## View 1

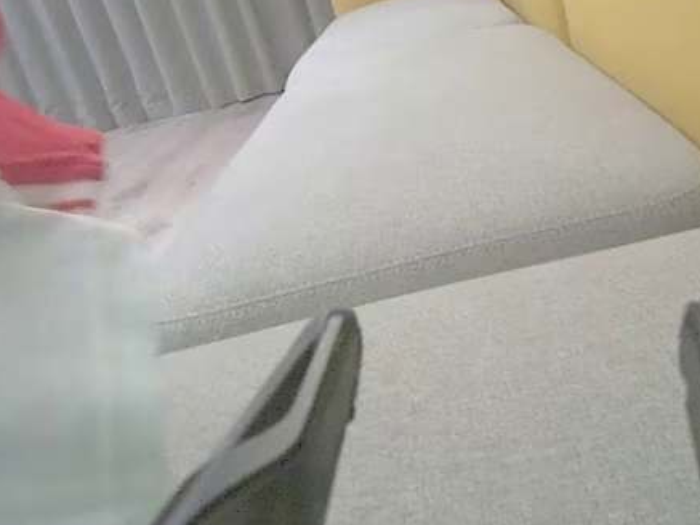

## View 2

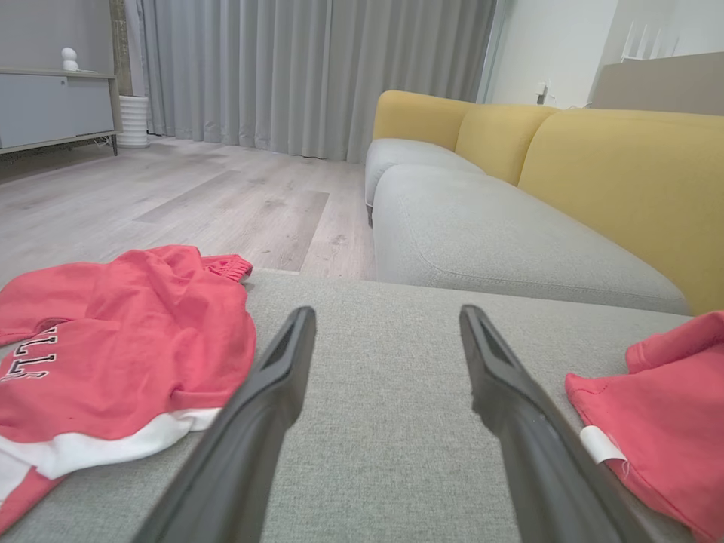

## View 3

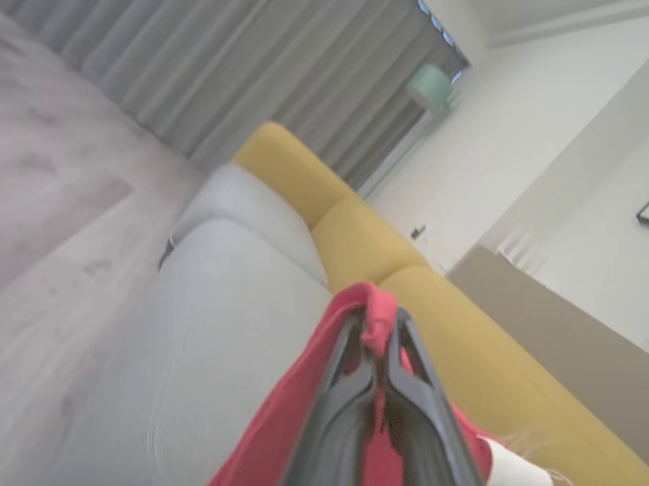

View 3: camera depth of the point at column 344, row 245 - 82.3 in
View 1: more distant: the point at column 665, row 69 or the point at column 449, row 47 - the point at column 449, row 47
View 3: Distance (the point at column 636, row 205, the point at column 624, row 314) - 21.2 in
